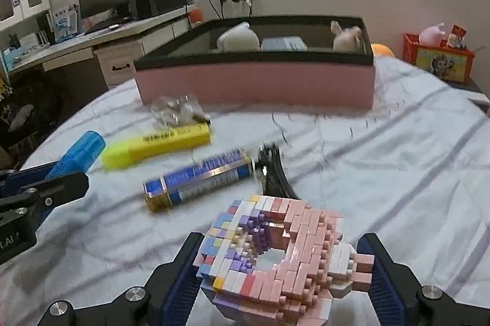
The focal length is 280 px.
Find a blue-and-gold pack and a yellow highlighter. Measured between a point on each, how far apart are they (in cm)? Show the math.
Blue-and-gold pack: at (199, 178), depth ≈ 18.4 cm
Yellow highlighter: at (159, 144), depth ≈ 22.2 cm
Offset in the image plane ≈ 5.5 cm
Depth offset = 22.2 − 18.4 = 3.8 cm
Straight-line distance = √(offset in the image plane² + depth offset²) = √(5.5² + 3.8²) = 6.7 cm
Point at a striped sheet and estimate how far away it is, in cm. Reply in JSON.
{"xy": [401, 173], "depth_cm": 18.7}
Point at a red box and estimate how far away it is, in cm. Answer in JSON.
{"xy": [438, 59], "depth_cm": 103.2}
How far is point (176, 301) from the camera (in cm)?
7.6
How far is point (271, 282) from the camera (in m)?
0.080
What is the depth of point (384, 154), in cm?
20.6
